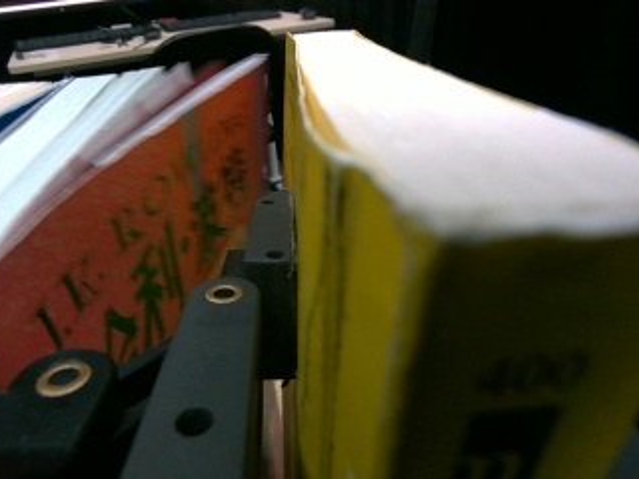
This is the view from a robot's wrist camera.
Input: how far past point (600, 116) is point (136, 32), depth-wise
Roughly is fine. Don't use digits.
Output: One foot.
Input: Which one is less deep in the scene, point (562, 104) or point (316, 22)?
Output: Point (562, 104).
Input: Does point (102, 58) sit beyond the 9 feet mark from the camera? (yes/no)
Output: No.
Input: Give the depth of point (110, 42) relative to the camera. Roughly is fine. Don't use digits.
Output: Four feet.
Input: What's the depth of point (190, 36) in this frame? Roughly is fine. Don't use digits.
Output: Four feet.
